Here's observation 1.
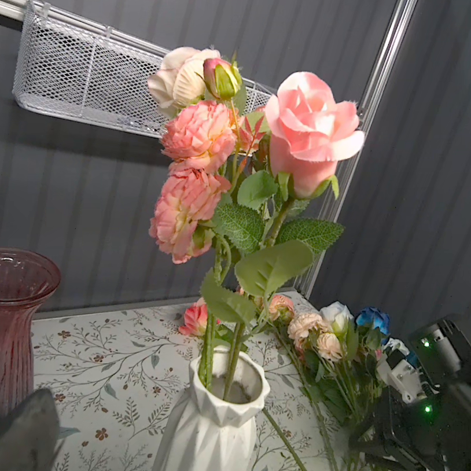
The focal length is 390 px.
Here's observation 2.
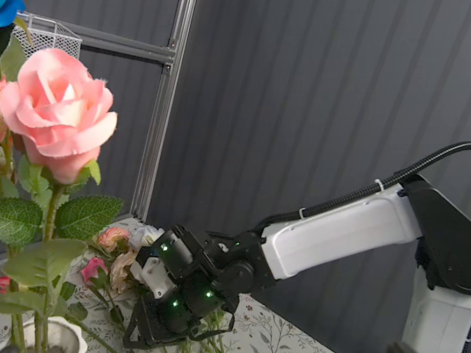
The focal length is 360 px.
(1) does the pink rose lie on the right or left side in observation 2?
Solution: Left
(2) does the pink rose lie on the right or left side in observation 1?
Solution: Right
